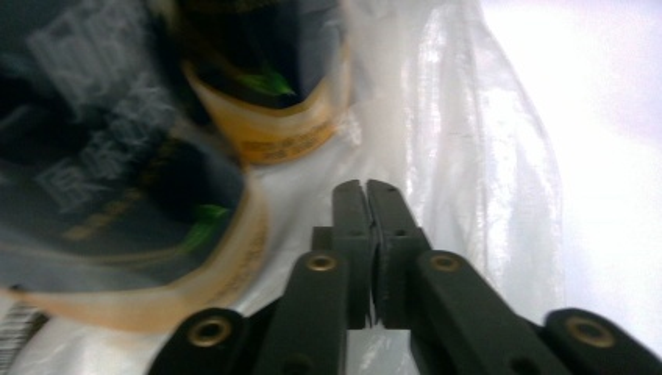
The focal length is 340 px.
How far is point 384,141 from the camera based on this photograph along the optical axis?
0.366ft

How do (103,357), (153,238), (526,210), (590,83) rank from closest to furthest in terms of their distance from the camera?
(153,238) < (103,357) < (526,210) < (590,83)

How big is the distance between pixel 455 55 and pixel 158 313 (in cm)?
13.1

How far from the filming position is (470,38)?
14.5 centimetres

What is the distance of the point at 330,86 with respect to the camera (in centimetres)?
10.8

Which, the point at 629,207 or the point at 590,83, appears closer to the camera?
the point at 629,207

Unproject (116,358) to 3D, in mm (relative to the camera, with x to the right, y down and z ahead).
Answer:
(-56, 44, 87)

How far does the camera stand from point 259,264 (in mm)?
96

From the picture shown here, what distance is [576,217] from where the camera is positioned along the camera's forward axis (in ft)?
0.376

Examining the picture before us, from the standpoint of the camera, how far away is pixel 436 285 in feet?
0.202

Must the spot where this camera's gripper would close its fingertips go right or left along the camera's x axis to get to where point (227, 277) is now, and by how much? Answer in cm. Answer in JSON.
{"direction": "left", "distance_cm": 3.7}

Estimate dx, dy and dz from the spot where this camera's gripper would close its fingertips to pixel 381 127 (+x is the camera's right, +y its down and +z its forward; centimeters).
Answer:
(0.7, -2.8, 0.0)

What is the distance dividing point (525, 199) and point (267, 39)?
0.307 feet

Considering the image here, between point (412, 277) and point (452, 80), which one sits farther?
point (452, 80)

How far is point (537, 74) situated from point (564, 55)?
0.059ft

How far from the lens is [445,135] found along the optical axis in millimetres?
109

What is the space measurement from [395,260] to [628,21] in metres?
0.175

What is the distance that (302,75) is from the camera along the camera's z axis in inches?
3.73

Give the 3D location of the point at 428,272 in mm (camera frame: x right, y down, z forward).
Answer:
(19, 16, 65)

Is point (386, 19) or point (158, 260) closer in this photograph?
point (158, 260)

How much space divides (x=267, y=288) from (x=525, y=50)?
0.147 m

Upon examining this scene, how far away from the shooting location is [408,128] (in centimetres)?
11.2

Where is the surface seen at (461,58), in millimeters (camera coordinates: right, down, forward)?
(51, -50, 131)

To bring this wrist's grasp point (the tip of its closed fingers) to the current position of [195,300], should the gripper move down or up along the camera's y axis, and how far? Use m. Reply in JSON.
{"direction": "down", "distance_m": 0.021}

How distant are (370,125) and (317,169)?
2.4 cm

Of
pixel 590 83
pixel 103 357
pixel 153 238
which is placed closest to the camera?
pixel 153 238

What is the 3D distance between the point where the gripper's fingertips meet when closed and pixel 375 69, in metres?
0.052
